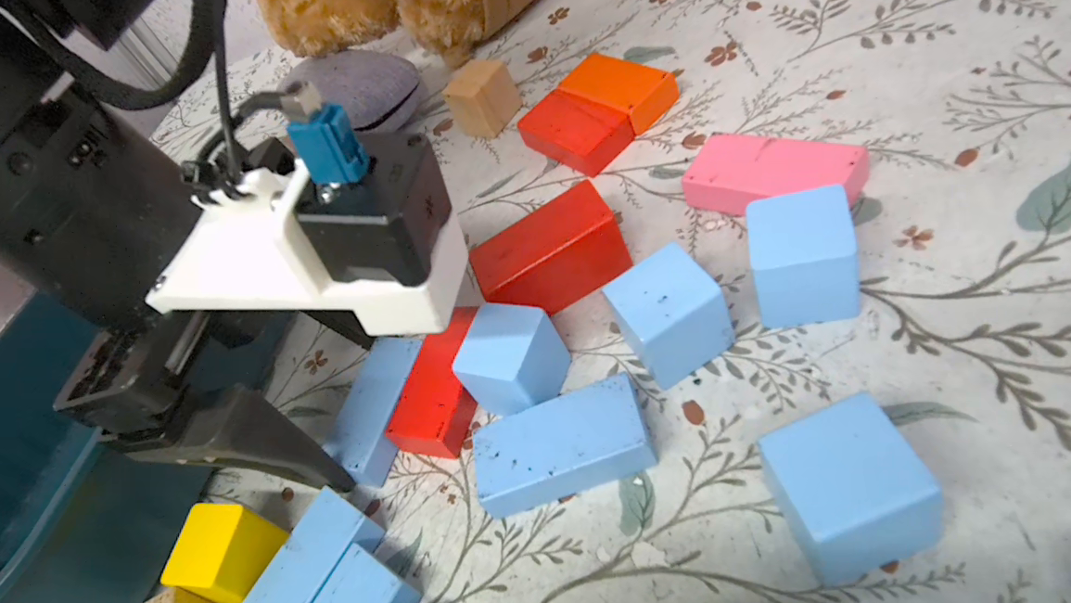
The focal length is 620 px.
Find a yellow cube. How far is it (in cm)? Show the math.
Location: (228, 543)
Endpoints: (180, 535), (262, 572)
Apparent size = √((262 - 180)² + (572 - 535)²) = 90 px
True size ≈ 3.5 cm
Distance = focal length × true size / apparent size = 620 × 3.5 / 90 = 24.1 cm
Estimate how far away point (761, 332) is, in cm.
21.8
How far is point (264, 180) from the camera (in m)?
0.20
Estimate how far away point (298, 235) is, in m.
0.18
